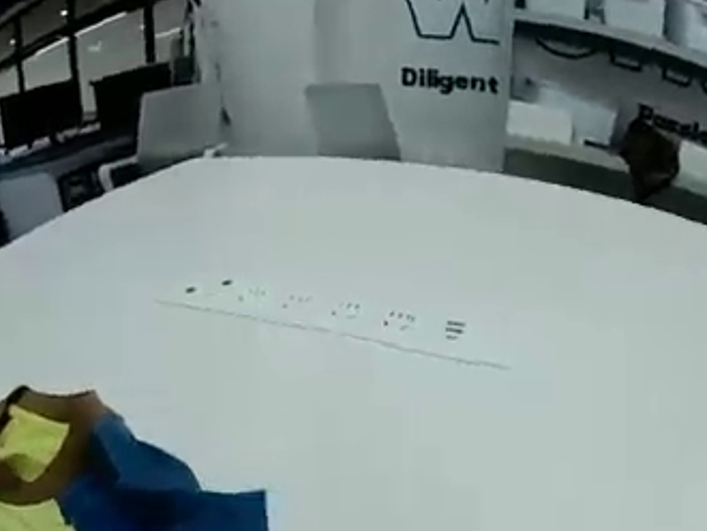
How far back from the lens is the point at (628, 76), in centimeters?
Approx. 192.1 cm.
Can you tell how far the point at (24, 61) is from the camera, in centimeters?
Approx. 353.2 cm.
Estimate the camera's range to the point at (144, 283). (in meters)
Approx. 0.410 m.
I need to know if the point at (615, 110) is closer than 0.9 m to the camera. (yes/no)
No.
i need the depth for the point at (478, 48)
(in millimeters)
Approx. 2171 mm.
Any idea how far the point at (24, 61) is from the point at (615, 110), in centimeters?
Approx. 515.2 cm.
